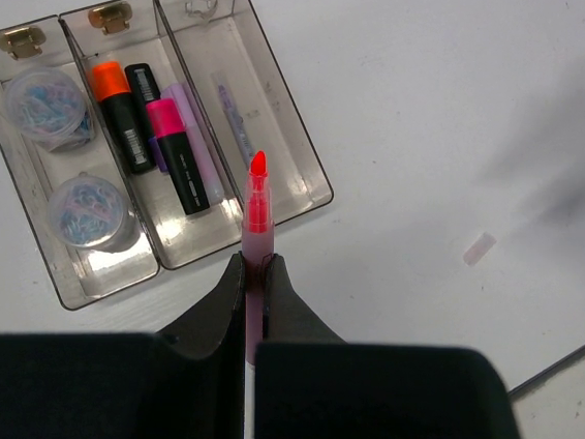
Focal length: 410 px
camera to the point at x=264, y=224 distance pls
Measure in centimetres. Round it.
13 centimetres.
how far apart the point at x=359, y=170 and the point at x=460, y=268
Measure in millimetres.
152 millimetres.
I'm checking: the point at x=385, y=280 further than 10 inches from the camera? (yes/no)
Yes.
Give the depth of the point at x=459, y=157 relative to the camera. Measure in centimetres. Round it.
46 centimetres.
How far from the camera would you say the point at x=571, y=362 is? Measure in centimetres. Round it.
45 centimetres.
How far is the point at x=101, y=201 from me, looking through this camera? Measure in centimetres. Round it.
32 centimetres.
